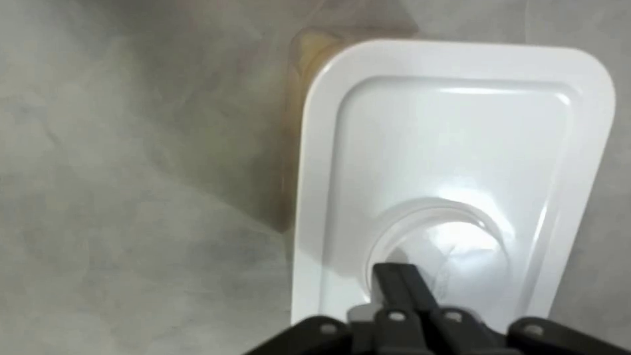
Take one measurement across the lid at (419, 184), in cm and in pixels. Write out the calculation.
Actual span ≈ 11.0 cm
Edge pixels: (297, 179), (591, 193)
Span in the image = √((591 − 297)² + (193 − 179)²) = 294 px
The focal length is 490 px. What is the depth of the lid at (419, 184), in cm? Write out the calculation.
Distance = focal length × actual span ÷ span in the image = 490 × 11.0 ÷ 294 = 18.3 cm
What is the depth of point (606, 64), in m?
0.319
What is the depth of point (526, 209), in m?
0.185
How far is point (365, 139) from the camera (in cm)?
16.4
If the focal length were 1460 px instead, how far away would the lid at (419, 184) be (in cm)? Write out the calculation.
Distance = focal length × actual span ÷ span in the image = 1460 × 11.0 ÷ 294 = 54.6 cm
